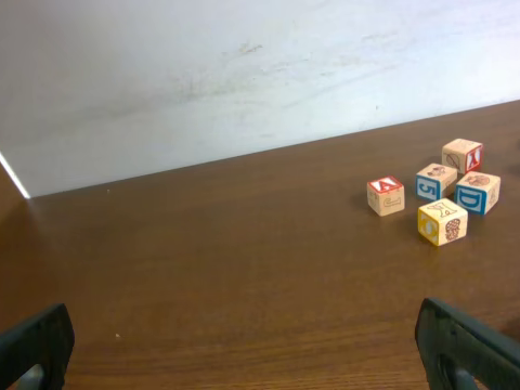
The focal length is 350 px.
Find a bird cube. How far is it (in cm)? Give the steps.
Location: (442, 216)
Opposite edges: (443, 199), (443, 244)
Apparent size = 244 - 199 = 45 px
Actual size ≈ 4.3 cm
Depth = focal length · actual size / apparent size = 350 · 4.3 / 45 = 33.4 cm
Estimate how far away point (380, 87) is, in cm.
57.4
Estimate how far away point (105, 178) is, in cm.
69.8
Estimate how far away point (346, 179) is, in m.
0.486
